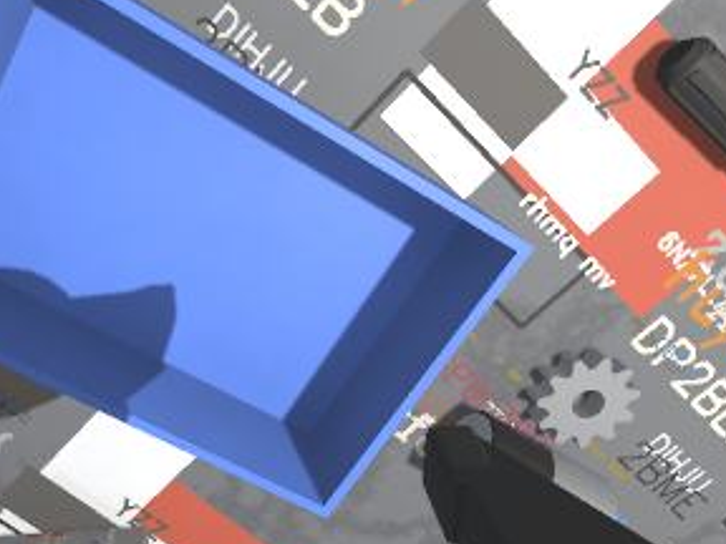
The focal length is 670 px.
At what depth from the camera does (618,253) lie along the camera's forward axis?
27.6 centimetres

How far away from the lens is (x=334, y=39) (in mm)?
228

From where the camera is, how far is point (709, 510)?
1.076ft

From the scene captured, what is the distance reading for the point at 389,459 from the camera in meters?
0.289

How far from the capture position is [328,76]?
232 millimetres

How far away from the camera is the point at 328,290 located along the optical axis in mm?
255

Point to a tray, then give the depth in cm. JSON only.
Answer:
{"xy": [175, 235], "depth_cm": 23.6}

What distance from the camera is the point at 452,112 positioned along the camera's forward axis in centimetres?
24.4

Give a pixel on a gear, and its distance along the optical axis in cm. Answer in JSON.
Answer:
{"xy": [593, 409], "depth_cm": 29.0}

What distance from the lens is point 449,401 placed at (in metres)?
0.285
